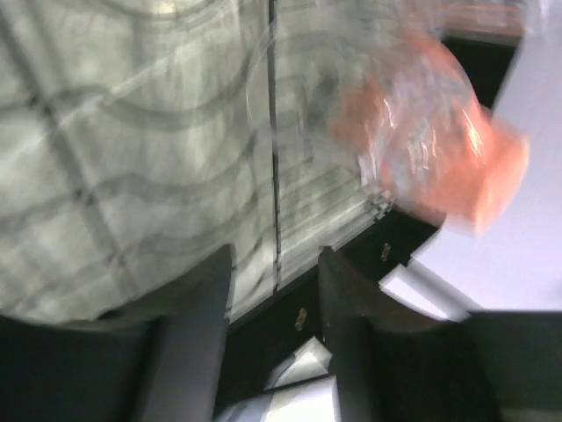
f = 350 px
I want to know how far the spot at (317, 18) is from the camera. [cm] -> I'd say 18 cm.
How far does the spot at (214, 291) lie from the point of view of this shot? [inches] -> Roughly 5 in from the viewpoint.
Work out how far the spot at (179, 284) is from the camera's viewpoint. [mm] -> I'd say 97 mm.
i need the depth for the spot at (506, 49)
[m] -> Roughly 0.21 m from the viewpoint.
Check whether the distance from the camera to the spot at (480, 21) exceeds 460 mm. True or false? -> false
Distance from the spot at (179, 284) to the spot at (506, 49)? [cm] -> Just about 24 cm.
